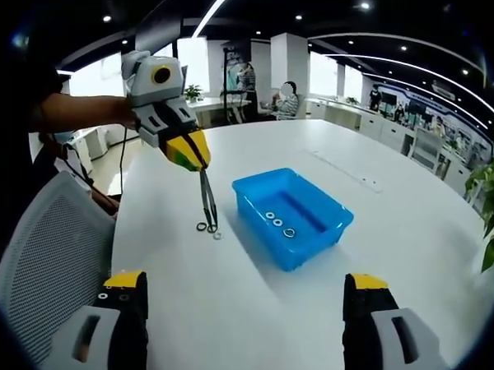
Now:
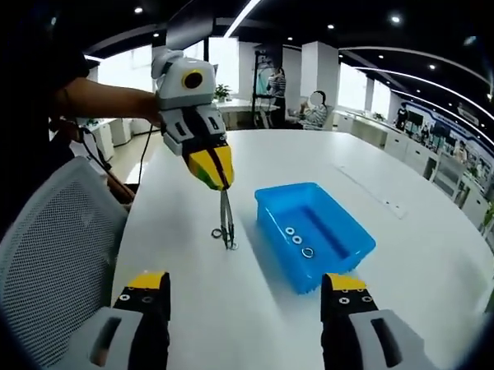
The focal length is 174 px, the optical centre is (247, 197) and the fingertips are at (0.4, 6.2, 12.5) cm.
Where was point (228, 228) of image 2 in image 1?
[211, 210]
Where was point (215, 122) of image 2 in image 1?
[186, 112]
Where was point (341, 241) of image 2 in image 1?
[319, 218]
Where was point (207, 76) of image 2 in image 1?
[174, 70]
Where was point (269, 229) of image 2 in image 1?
[250, 216]
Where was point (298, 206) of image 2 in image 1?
[276, 192]
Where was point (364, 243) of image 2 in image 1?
[342, 218]
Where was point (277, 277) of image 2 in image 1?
[264, 259]
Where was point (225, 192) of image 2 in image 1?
[204, 173]
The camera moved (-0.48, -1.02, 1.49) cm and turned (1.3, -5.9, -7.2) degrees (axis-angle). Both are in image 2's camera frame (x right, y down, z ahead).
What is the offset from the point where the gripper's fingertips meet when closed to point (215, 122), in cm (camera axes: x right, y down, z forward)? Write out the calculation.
Same point in image 1: (186, 112)
Lens distortion: too large to triangulate
Depth: about 20.8 cm
Right of the camera: about -4.1 cm
Down from the camera: about -9.7 cm
From the fingertips = (right, down, depth) - fingertips = (-4.1, -9.7, 20.8) - (0.4, 6.2, 12.5) = (-4.5, -15.9, 8.3) cm
Between the fingers? no
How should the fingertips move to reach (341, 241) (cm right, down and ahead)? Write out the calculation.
Same point in image 1: (319, 218)
Lens distortion: too large to triangulate
Depth: about 24.2 cm
Right of the camera: about 15.0 cm
Down from the camera: about 6.9 cm
From the fingertips = (right, down, depth) - fingertips = (15.0, 6.9, 24.2) - (0.4, 6.2, 12.5) = (14.6, 0.7, 11.7) cm
Between the fingers? no
